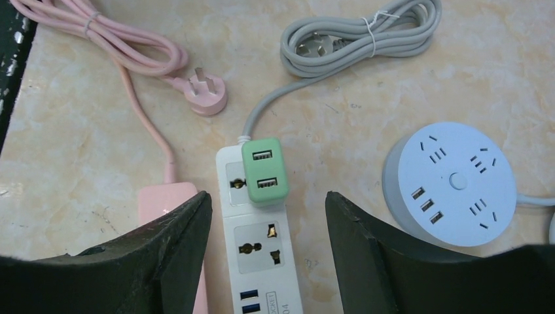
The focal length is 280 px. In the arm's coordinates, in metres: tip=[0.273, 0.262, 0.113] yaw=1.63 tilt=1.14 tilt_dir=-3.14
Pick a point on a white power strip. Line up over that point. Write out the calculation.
White power strip: pixel (260, 261)
Spot straight below the gripper: (265, 203)
Error right in the picture ≈ 0.001 m
Error up in the picture ≈ -0.037 m
Picture right, in the arm's axes = (cos(yaw), sin(yaw)) = (cos(1.63), sin(1.63)) = (-0.059, 0.998)
Picture up, in the arm's axes = (-sin(yaw), cos(yaw)) = (-0.998, -0.059)
Move = error right × picture right + error up × picture up = 0.001 × (-0.059, 0.998) + (-0.037) × (-0.998, -0.059) = (0.037, 0.003) m
Target = tip + move = (0.273, 0.262) + (0.037, 0.003) = (0.310, 0.265) m
Length of the move = √(0.037² + 0.003²) = 0.037 m
Lined up to begin with (within 0.02 m)? 0.037 ≥ 0.02, so no
